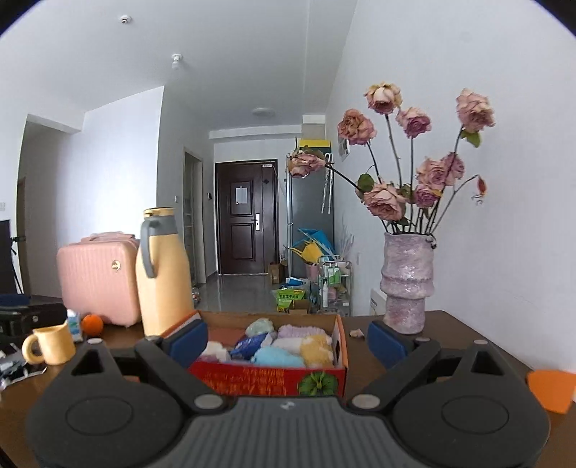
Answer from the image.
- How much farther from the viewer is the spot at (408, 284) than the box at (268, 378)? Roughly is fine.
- About 21cm
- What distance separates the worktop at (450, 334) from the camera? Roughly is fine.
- About 55cm
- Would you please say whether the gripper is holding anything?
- The gripper does not appear to be holding anything; its dark jaws are apart.
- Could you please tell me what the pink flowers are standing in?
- The pink flowers are standing in a mottled, pinkish-grey vase on the table.
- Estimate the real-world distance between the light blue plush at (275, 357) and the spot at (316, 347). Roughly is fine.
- About 8cm
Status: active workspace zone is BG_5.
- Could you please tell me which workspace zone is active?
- BG_5
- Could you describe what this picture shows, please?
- Two dark gripper jaws are over a dark table with a red box of assorted items, a pale yellow jug and a vase of pink flowers, in a white-walled room with a dark door at the back.
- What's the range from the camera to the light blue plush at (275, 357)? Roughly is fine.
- About 40cm
